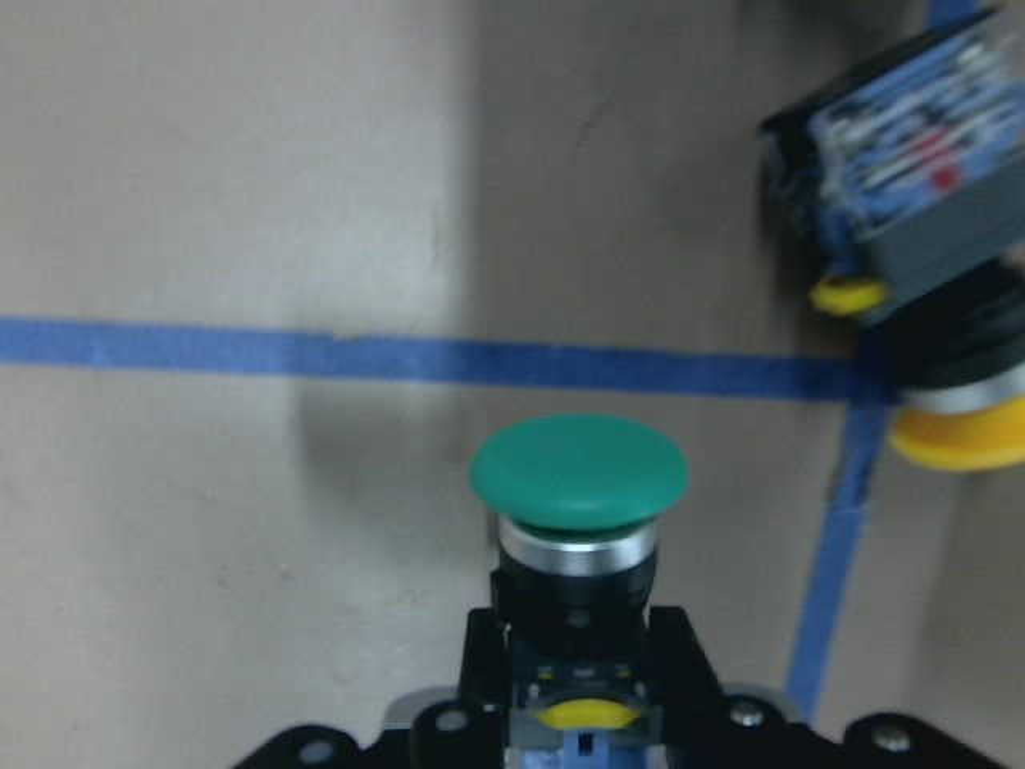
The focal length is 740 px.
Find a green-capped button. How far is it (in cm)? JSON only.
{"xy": [564, 471], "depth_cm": 12.7}
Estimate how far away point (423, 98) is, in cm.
14.6
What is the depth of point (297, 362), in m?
0.16
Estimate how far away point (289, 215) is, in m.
0.15
